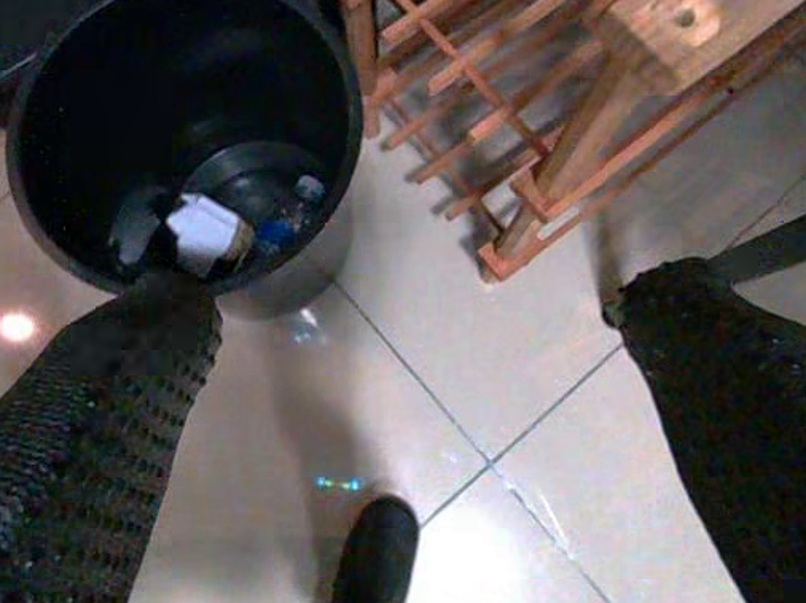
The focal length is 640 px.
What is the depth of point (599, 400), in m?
0.630
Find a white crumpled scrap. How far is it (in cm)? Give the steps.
Pixel: (203, 228)
Endpoints: (169, 214), (238, 260)
Apparent size = √((238 − 169)² + (260 − 214)²) = 83 px
Physical size ≈ 8.7 cm
Depth = focal length × physical size ÷ apparent size = 640 × 8.7 ÷ 83 = 67.1 cm
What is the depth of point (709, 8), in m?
0.230
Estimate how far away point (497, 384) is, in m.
0.641
